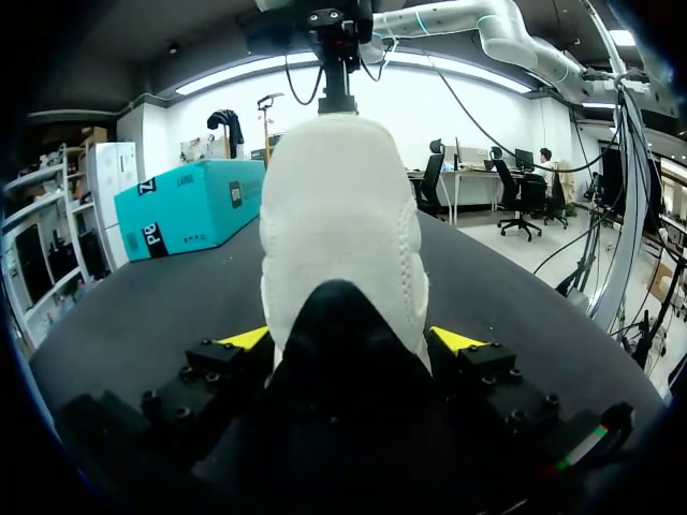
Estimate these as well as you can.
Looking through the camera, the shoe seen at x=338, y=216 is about 6 cm away.
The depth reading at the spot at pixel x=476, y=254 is 24 cm.
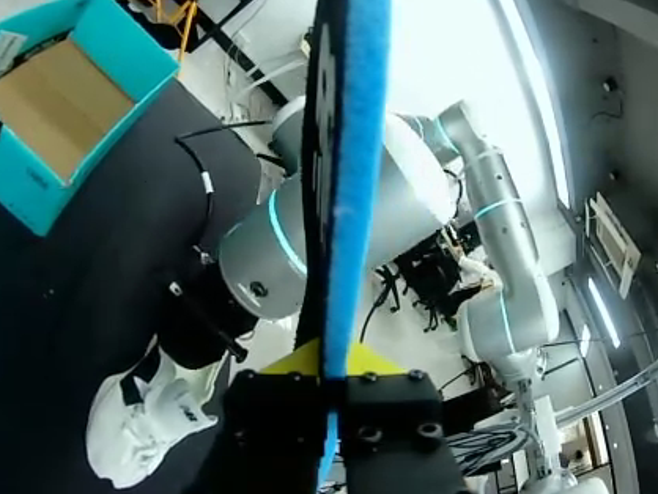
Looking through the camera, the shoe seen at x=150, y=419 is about 31 cm away.
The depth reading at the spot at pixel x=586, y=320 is 454 cm.
